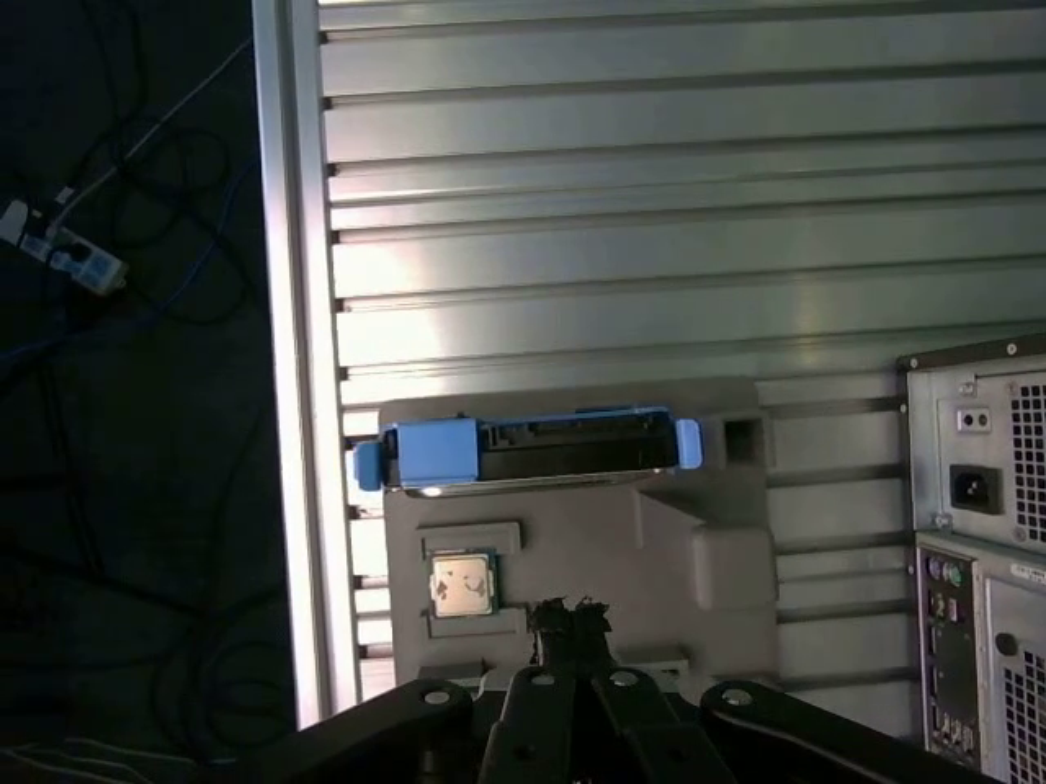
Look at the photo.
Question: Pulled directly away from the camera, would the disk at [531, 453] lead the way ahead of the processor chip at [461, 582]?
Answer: no

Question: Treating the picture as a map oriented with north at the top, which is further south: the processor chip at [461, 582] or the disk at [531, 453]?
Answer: the processor chip

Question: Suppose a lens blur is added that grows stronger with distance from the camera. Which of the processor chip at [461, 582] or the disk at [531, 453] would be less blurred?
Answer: the disk

